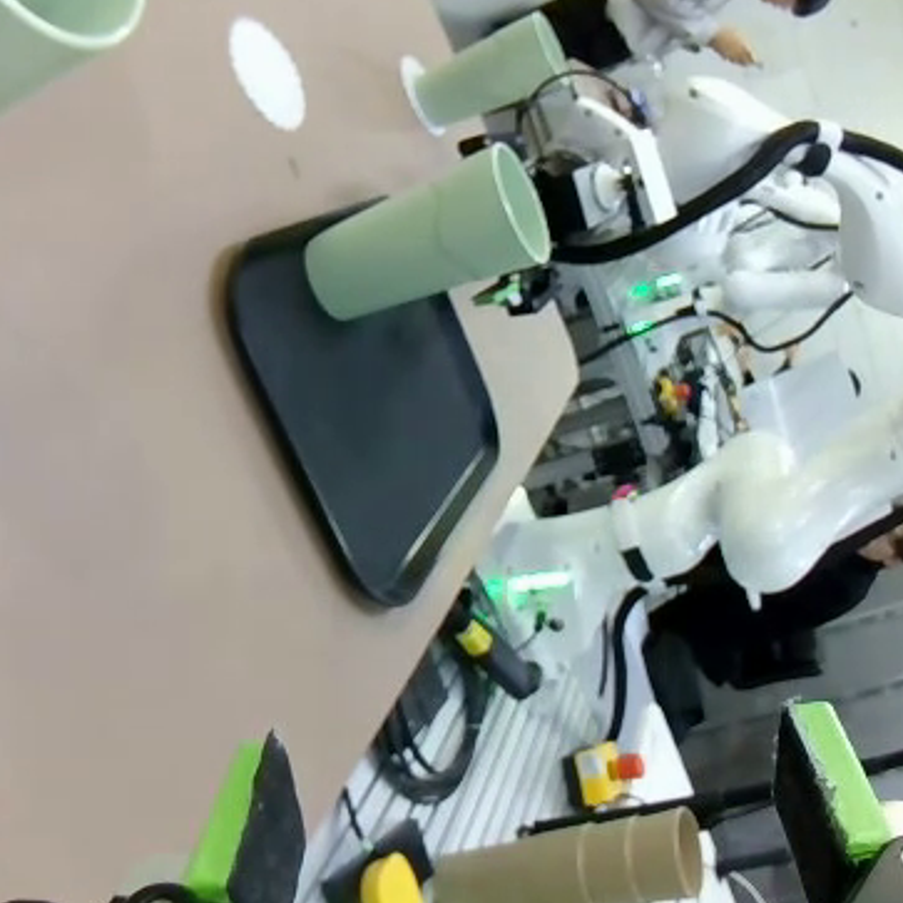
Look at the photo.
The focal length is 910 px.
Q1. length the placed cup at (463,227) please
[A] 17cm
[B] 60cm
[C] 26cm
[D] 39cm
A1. [A]

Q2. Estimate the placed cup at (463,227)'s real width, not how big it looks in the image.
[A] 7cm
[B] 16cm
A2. [A]

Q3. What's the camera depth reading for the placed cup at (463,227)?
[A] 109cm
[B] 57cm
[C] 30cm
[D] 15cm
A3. [B]

